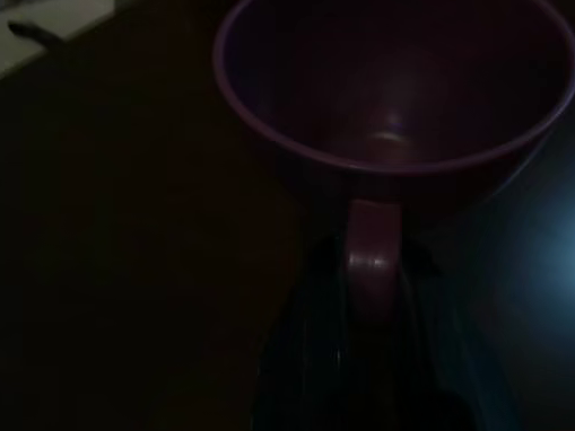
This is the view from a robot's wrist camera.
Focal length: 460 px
[request] Does the camera see the spot at pixel (416, 63) at a greater distance than the spot at pixel (537, 0)?
[reply] Yes.
[request] Does the camera see the spot at pixel (288, 75) at a greater distance than the spot at pixel (523, 43)?
[reply] Yes.
[request] Tell me how far into the scene the spot at pixel (407, 302) sits, measured from the camera. Report lengths in mm. Digits only.
[reply] 80
[request] Depth estimate for the spot at pixel (496, 401), please. Report lengths in mm. Digits only.
[reply] 66
[request] I want to know how far the spot at pixel (488, 410) is from the camera. Report lengths in mm. Digits only.
[reply] 64
[request] Based on this photo, what's the distance between the spot at pixel (523, 43) and the spot at pixel (416, 63) in mm? Digits only.
[reply] 40
